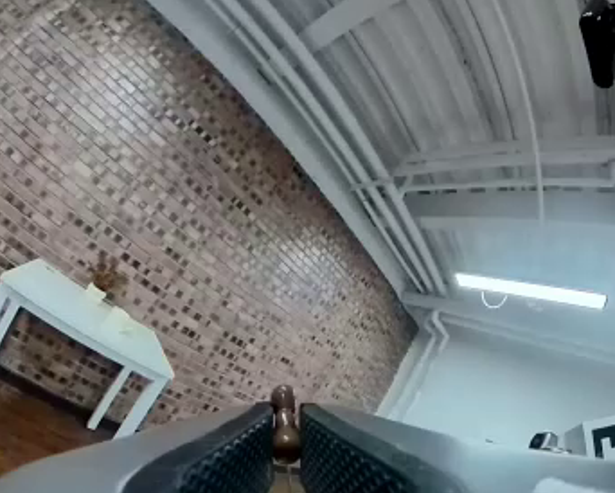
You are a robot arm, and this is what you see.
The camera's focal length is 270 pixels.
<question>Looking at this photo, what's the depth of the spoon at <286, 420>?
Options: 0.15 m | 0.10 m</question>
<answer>0.10 m</answer>
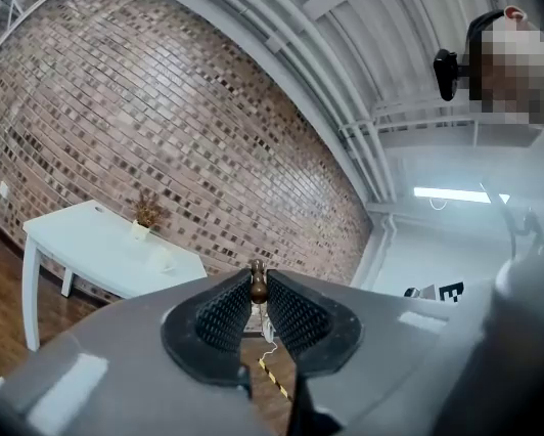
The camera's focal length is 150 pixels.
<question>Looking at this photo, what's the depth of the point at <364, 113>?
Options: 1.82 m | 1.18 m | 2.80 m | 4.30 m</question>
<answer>1.18 m</answer>
